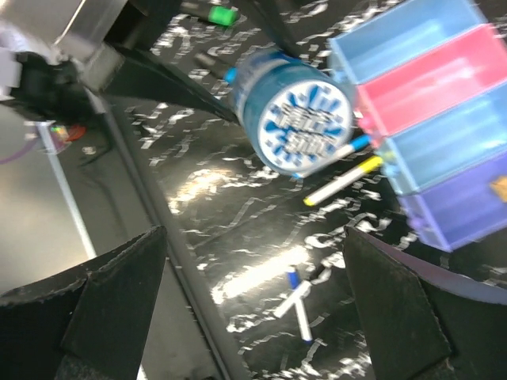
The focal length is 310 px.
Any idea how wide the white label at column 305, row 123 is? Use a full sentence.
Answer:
The span of the white label at column 305, row 123 from edge to edge is 0.059 m.
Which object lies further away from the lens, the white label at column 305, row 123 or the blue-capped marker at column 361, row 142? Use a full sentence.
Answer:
From the camera's viewpoint, the farther of the white label at column 305, row 123 and the blue-capped marker at column 361, row 142 is the blue-capped marker.
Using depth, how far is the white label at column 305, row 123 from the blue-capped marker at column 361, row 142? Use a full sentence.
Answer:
A string stretched from the white label at column 305, row 123 to the blue-capped marker at column 361, row 142 would measure 0.295 m.
